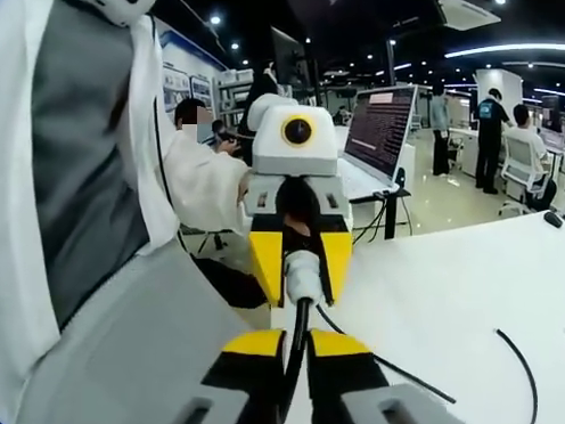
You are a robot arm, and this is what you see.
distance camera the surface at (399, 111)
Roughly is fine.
0.48m
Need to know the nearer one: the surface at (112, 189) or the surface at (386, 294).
the surface at (112, 189)
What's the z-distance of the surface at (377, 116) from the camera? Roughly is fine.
0.58m
